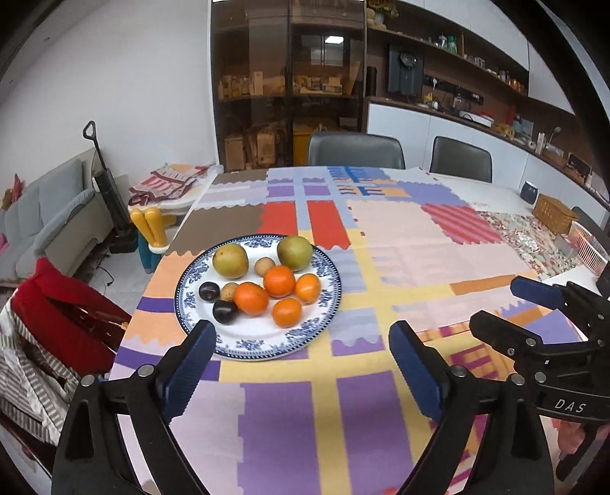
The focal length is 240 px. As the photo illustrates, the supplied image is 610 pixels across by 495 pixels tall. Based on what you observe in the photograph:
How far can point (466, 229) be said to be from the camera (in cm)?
43.6

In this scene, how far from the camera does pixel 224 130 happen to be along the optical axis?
1.174 meters

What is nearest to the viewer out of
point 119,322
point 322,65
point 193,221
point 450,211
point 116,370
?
point 116,370

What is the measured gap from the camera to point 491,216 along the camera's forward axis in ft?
1.671

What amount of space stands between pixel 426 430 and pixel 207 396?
8.63 inches

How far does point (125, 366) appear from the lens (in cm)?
19.7

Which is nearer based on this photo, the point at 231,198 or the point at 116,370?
the point at 116,370

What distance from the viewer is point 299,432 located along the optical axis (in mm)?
169

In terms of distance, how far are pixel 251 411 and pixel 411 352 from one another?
0.172 metres

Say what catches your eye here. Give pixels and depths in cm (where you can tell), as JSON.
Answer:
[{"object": "wicker box", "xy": [555, 211]}, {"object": "pink basket", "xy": [589, 248]}, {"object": "blue-and-white patterned plate", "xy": [263, 348], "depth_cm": 22.4}, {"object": "dark jar", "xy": [529, 190]}, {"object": "patchwork tablecloth", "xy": [400, 244], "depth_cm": 38.7}]

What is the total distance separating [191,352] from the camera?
0.272ft

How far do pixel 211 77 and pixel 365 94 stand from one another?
3.026ft

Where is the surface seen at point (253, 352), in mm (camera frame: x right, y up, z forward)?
(-49, -95, 219)

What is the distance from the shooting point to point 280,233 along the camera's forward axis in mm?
410

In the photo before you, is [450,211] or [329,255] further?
[450,211]

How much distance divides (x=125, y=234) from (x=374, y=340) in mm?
2090

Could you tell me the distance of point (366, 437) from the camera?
0.162 m

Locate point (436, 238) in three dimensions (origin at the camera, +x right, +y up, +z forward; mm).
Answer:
(264, 41, 406)
